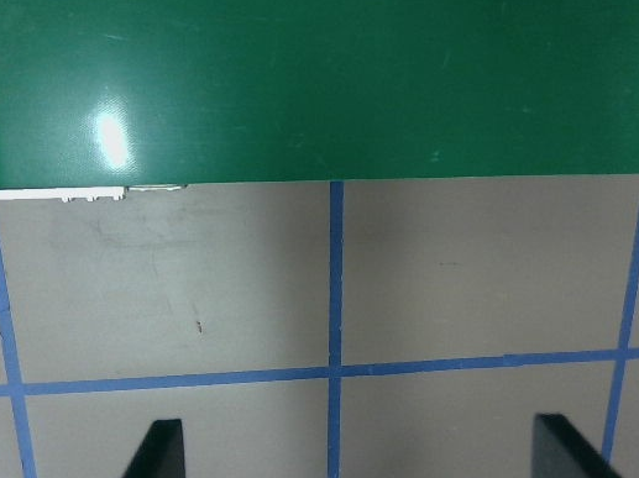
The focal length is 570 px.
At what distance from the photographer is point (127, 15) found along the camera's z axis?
0.991ft

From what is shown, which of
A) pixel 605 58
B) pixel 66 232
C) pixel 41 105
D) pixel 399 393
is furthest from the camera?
pixel 399 393

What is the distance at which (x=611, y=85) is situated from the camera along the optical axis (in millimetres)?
345

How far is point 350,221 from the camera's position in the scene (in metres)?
0.422

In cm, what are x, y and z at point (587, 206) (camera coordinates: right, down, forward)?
(20.5, -2.5, 44.0)

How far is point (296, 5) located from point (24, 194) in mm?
187

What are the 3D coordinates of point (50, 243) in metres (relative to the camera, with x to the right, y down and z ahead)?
(-0.190, 0.003, 0.400)

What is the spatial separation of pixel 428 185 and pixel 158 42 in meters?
0.214

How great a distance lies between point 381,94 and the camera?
1.080ft

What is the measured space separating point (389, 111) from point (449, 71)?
0.041 metres

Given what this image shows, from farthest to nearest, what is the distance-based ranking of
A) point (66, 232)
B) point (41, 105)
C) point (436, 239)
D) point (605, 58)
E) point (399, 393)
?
point (399, 393), point (436, 239), point (66, 232), point (605, 58), point (41, 105)

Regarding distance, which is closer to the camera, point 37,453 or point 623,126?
point 623,126

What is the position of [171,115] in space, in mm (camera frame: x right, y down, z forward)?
(-84, -70, 319)

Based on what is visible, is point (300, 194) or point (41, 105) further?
point (300, 194)

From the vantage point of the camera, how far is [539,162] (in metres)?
0.351

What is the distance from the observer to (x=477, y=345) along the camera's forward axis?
0.464 meters

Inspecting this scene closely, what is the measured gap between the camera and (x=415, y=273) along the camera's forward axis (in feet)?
1.443

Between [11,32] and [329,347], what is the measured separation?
0.986 feet

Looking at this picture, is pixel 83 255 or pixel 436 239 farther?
pixel 436 239

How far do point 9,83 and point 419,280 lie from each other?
304 mm

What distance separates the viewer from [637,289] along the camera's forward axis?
46.7cm

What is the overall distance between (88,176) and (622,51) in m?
0.322

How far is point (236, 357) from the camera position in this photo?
44.3cm
